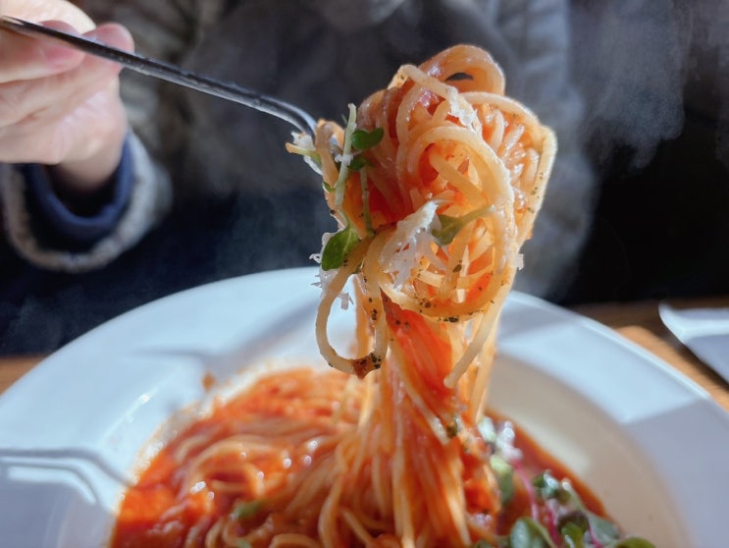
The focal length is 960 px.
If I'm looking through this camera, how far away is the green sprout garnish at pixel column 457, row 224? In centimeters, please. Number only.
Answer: 22.0
